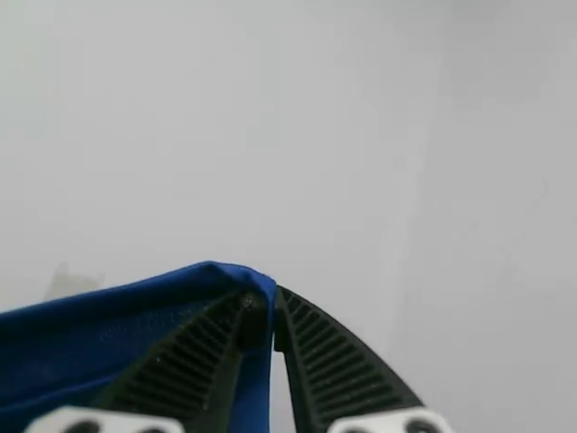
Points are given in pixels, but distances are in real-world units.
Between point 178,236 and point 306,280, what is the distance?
0.682 ft

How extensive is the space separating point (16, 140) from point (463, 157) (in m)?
0.66

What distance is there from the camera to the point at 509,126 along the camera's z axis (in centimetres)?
66.3

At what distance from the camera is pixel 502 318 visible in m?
0.60

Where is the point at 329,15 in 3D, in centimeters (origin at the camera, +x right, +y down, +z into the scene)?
(6.7, -33.4, 69.0)

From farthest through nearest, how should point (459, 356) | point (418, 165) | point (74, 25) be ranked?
point (418, 165) > point (459, 356) > point (74, 25)

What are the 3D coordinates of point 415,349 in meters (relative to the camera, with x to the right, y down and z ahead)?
(0.207, 0.216, 0.673)

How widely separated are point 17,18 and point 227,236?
386 mm

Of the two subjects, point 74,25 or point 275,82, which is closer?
point 74,25

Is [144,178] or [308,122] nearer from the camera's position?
[144,178]

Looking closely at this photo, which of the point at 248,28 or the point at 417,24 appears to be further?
the point at 417,24

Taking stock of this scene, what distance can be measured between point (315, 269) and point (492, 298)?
26.8cm

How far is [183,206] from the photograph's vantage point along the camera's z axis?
595 millimetres

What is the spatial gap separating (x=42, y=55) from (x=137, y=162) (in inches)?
6.78

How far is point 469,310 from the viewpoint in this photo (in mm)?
634

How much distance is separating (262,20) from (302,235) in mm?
340

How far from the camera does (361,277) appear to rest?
0.69m

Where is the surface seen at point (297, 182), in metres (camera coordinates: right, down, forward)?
(0.015, -0.054, 0.659)

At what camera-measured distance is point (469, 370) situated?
2.009 ft

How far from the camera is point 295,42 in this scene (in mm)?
667

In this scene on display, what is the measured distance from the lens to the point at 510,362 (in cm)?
58.1

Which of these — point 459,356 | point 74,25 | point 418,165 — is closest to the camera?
point 74,25

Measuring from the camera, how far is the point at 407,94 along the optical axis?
739 mm
